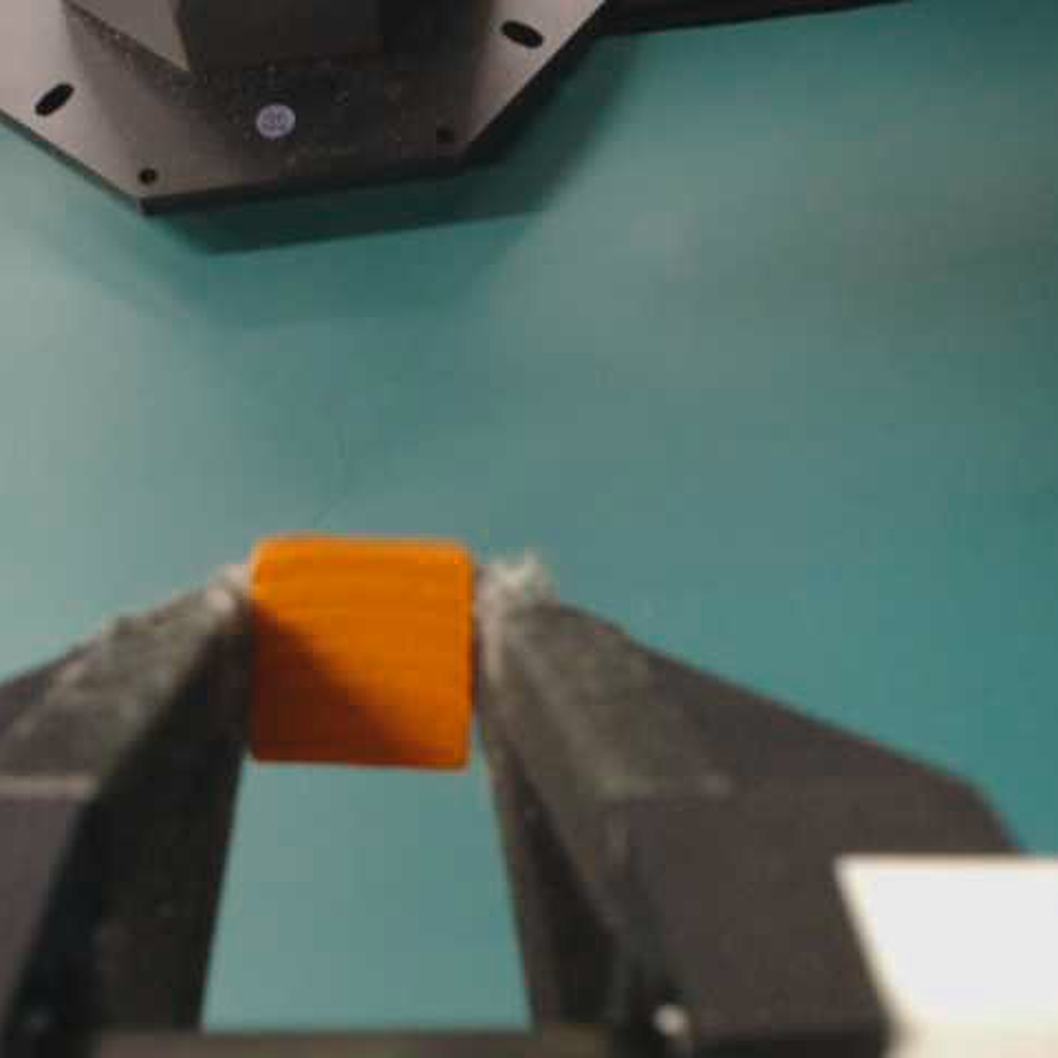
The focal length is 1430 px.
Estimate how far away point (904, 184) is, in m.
0.343
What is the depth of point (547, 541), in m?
0.309
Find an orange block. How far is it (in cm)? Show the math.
Position in the image: (362, 622)
Endpoints: (357, 763), (366, 540)
Size in the image = √((366 - 357)² + (763 - 540)²) = 223 px
Real size ≈ 2.3 cm
Depth = focal length · real size / size in the image = 1430 · 2.3 / 223 = 14.7 cm
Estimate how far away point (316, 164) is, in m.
0.331
